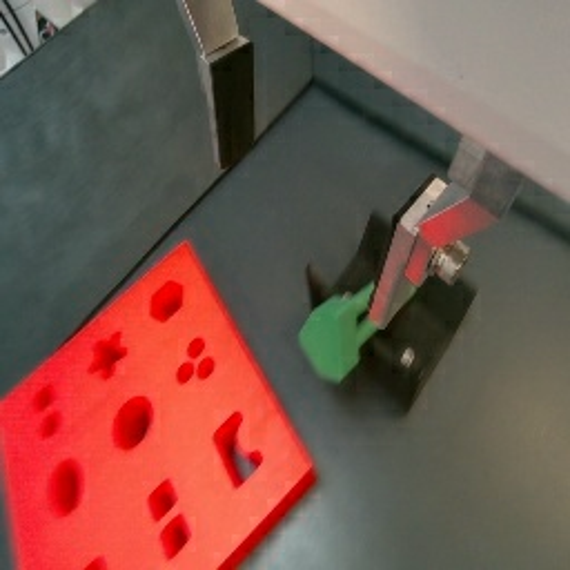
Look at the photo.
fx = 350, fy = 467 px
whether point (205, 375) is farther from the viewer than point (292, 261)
no
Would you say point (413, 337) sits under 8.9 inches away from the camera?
no
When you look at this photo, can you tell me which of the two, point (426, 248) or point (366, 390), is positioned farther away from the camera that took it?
point (366, 390)
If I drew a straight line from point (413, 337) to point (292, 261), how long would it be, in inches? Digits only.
5.9
